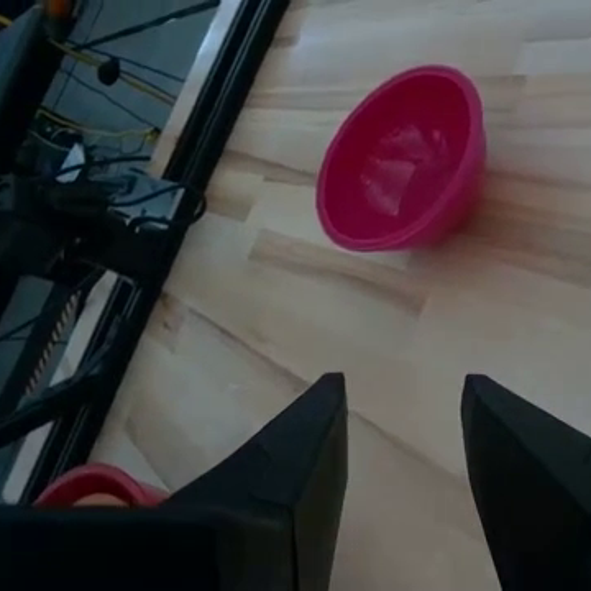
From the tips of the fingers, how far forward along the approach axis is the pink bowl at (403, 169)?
Something like 25.0 cm.
